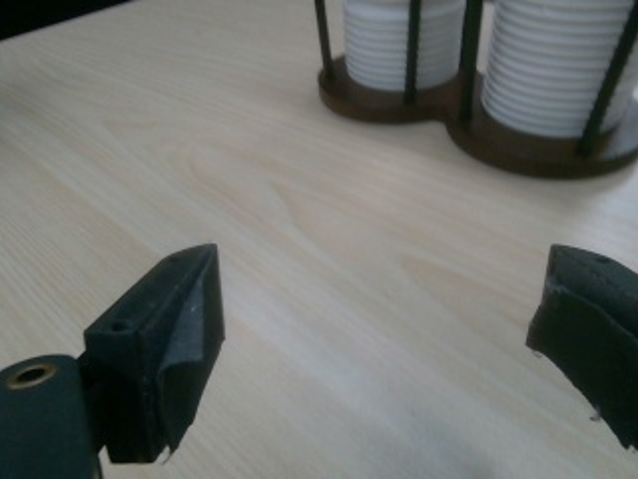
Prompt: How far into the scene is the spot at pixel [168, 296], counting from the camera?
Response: 7.4 centimeters

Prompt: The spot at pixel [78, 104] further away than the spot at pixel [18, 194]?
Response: yes

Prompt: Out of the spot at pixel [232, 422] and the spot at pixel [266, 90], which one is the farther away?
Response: the spot at pixel [266, 90]

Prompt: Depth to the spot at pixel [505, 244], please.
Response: 17.8 centimeters

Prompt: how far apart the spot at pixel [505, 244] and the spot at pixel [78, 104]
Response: 32.7 centimeters

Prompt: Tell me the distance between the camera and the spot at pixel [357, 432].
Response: 13.0 centimeters

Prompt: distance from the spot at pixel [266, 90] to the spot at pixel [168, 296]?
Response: 27.3 centimeters

